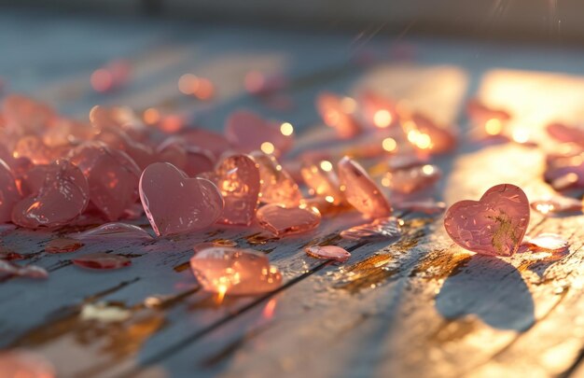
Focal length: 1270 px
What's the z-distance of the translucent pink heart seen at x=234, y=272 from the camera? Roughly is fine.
About 0.30 m.
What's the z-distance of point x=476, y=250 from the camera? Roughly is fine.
About 0.32 m.
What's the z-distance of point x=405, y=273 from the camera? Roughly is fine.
About 0.31 m.
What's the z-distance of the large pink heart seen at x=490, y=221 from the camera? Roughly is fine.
About 0.33 m.
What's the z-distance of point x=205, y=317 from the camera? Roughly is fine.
About 0.28 m.
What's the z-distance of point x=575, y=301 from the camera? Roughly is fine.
About 0.30 m.
